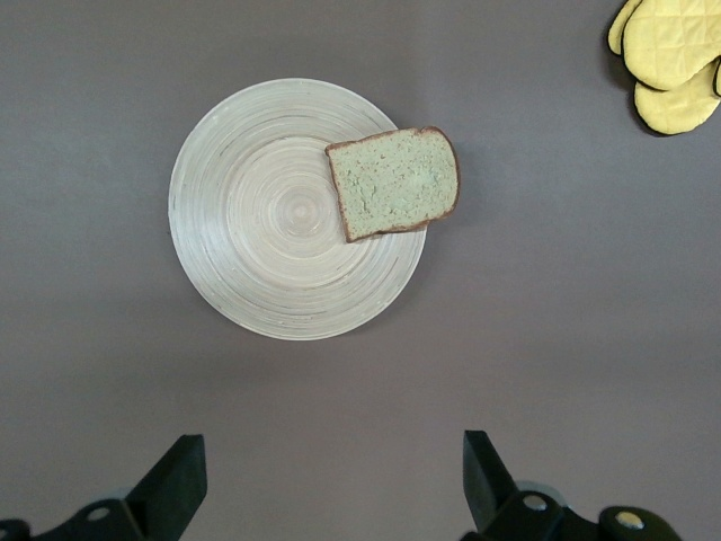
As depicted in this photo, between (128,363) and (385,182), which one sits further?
(128,363)

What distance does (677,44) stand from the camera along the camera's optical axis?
1.598ft

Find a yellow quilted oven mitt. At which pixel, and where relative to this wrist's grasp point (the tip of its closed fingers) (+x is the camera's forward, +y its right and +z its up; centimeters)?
(669, 58), offset (32.4, 35.5, 30.7)

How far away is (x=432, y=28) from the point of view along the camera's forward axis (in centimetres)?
51.5

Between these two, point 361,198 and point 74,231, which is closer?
point 361,198

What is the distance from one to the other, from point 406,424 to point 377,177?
32.0cm

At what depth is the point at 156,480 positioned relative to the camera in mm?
119

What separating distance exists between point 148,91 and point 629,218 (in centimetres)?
61.1

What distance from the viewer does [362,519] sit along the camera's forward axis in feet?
1.943

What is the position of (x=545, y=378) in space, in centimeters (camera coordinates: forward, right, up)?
(56.8, 23.7, -13.4)

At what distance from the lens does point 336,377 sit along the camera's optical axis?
568 mm

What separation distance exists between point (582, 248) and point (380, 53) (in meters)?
0.346

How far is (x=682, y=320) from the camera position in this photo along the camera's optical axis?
0.557m

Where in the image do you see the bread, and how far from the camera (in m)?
[394, 182], 0.485 m

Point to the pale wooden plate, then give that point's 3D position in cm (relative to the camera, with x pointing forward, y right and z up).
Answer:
(258, 224), at (53.5, -12.9, 6.2)

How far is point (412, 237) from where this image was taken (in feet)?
1.674

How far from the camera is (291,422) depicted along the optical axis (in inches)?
22.63

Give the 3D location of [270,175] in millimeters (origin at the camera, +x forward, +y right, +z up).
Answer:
(528, -113, 121)

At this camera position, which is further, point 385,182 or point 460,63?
point 460,63

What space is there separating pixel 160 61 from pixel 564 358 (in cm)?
62.4
